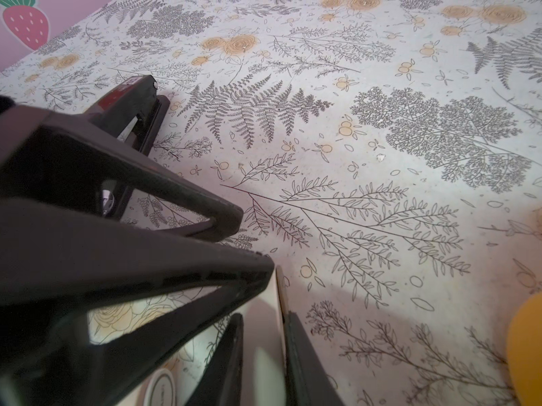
Q: please estimate depth for point (392, 134)
A: about 189 millimetres
Q: What depth does the camera see point (225, 291) at?
A: about 85 millimetres
Q: I'd like the distance from the camera to point (175, 217).
A: about 178 millimetres
